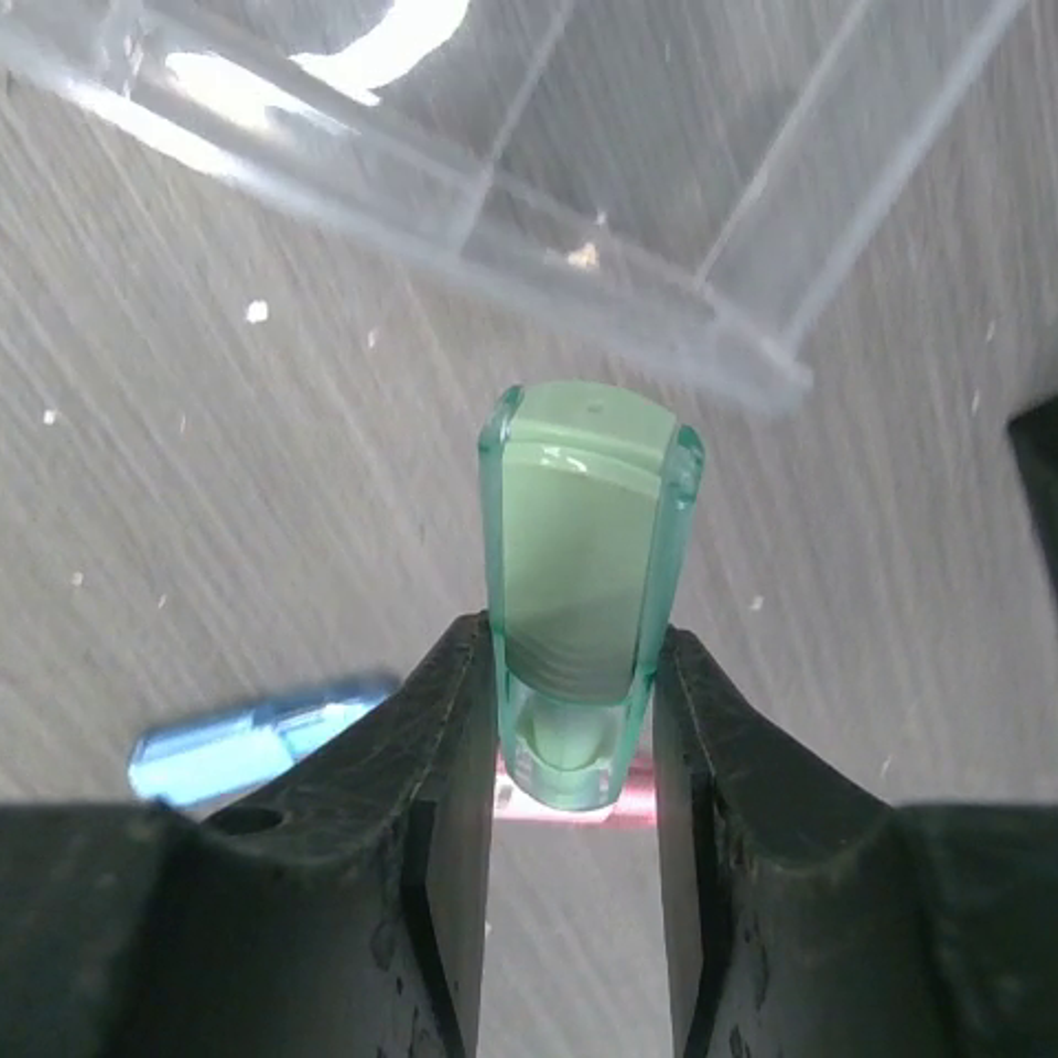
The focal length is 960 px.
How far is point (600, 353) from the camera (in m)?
0.263
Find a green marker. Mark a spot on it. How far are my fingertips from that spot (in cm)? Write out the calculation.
Where the fingertips would meet: pixel (576, 640), depth ≈ 14.9 cm
Green marker: pixel (594, 457), depth ≈ 10.7 cm
Forward = object depth - fingertip depth = 10.7 - 14.9 = -4.2 cm
Right of the fingertips ≈ 0.3 cm
Down from the fingertips ≈ -2.5 cm
Straight-line distance = √(forward² + right² + down²) = √((-4.2)² + 0.3² + (-2.5)²) = 4.9 cm
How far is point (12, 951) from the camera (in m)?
0.030
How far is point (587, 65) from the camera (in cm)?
22.7
